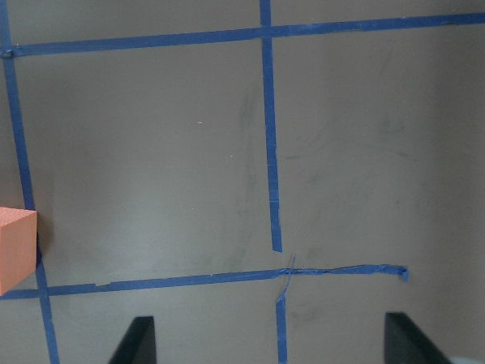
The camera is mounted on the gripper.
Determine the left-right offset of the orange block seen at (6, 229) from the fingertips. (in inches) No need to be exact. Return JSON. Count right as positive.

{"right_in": -9}

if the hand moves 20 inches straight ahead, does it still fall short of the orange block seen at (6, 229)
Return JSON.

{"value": false}

